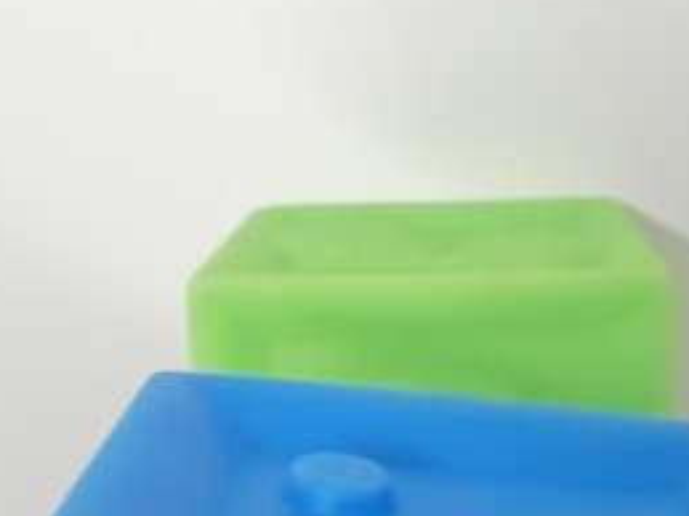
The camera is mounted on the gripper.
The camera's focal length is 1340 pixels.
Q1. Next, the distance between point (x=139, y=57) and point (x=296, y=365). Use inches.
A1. About 2.6 inches.

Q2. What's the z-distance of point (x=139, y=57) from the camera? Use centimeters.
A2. About 19.7 centimeters.

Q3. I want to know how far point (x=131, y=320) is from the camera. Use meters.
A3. About 0.203 meters.

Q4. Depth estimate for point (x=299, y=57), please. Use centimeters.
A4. About 19.5 centimeters.

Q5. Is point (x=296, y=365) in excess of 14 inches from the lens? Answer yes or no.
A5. No.

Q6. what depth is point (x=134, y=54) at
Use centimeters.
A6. About 19.7 centimeters.

